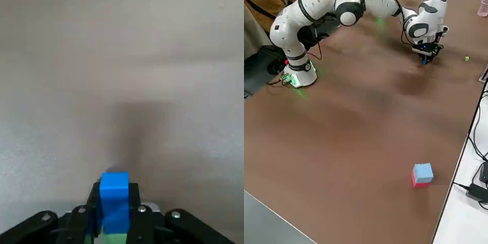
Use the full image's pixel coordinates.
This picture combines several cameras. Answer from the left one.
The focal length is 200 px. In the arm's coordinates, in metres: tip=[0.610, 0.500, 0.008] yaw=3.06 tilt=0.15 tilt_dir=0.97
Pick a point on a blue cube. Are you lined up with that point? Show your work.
Blue cube: pixel (115, 199)
Spot straight below the gripper: (117, 191)
Offset right in the image ≈ 0.002 m
Offset up in the image ≈ 0.011 m, ignoring height (the point only appears below the landing spot because of the viewpoint)
Image right, in the arm's axes = (cos(yaw), sin(yaw)) = (cos(3.06), sin(3.06)) = (-0.997, 0.082)
Image up, in the arm's axes = (-sin(yaw), cos(yaw)) = (-0.082, -0.997)
Move = offset right · image right + offset up · image up = 0.002 · (-0.997, 0.082) + 0.011 · (-0.082, -0.997) = (-0.003, -0.011) m
New position = tip + move = (0.610, 0.500) + (-0.003, -0.011) = (0.607, 0.489) m
Length of the move = √((-0.003)² + (-0.011)²) = 0.011 m
Lined up (within 0.02 m)? 0.011 < 0.02, so yes
